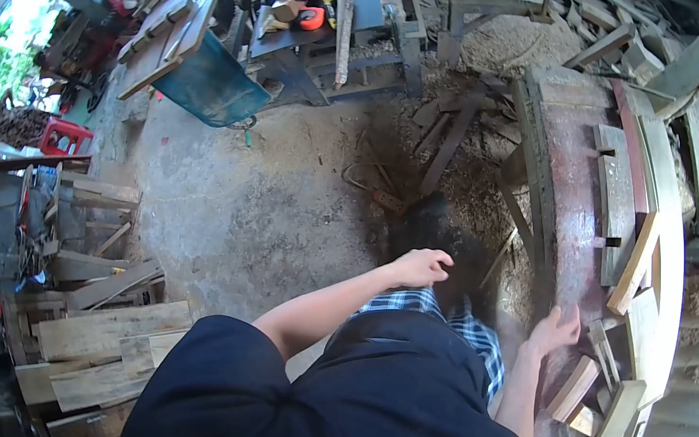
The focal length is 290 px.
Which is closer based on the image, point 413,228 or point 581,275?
point 581,275

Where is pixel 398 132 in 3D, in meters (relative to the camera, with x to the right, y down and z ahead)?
(0.226, -0.403, 1.324)

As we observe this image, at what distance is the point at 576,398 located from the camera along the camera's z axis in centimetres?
46.1

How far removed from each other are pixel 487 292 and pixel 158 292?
2007 millimetres

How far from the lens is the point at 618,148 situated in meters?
0.52

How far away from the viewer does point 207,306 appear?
1471 mm

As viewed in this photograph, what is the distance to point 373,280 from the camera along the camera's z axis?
41.9cm

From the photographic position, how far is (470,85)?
1.27 metres

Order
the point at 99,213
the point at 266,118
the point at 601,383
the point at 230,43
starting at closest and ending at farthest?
the point at 601,383
the point at 230,43
the point at 266,118
the point at 99,213

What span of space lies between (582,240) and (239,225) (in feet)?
4.93

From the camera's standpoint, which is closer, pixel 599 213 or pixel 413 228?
pixel 599 213

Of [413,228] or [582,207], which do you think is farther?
[413,228]

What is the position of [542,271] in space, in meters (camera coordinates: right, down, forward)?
(0.508, 0.132, 0.641)

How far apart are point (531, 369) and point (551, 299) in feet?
0.97

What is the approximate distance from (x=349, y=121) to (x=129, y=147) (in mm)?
1922

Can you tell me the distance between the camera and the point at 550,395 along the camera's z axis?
0.52m

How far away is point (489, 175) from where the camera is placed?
1162 mm

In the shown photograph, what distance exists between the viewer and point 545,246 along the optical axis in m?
0.63

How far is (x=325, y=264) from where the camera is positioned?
1354 mm

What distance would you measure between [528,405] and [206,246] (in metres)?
1.63

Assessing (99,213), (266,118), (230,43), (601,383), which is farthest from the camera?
(99,213)

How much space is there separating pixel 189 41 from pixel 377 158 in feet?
3.10

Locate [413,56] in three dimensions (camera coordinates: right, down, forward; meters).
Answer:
(0.244, -0.648, 1.020)
